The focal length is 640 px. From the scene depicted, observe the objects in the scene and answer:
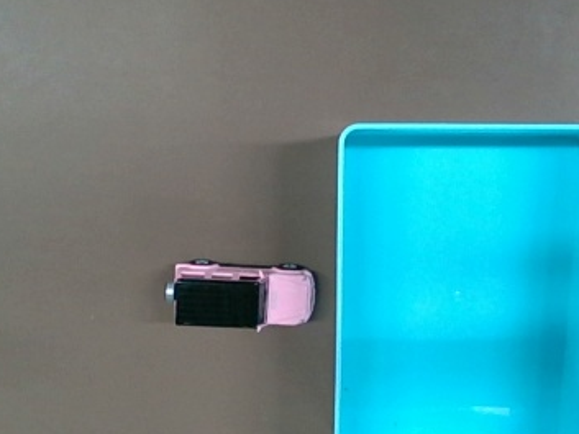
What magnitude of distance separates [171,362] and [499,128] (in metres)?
0.36

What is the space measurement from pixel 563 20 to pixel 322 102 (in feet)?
0.74

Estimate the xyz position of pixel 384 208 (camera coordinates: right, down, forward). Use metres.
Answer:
(0.088, -0.007, 0.586)

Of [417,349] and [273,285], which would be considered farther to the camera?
[417,349]

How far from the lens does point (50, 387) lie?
0.61m

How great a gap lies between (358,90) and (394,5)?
0.08m

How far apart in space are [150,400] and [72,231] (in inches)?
7.03

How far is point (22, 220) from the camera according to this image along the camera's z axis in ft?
1.92

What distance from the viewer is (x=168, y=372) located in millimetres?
609

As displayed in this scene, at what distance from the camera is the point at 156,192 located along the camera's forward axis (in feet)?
1.91

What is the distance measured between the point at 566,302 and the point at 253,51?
37.3 centimetres

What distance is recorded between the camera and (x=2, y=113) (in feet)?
1.87

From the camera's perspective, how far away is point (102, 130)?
0.57m

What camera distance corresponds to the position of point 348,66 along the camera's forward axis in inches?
22.35

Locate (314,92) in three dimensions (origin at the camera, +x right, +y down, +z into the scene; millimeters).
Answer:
(22, -111, 571)

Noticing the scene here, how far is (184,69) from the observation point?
56.7cm

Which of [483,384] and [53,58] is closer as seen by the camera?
[53,58]

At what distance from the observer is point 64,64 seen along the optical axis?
0.56 metres

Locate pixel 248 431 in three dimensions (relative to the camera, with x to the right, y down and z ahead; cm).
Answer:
(-4.0, 21.1, 61.8)

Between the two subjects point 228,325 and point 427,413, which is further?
point 427,413

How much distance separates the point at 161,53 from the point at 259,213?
0.17 metres
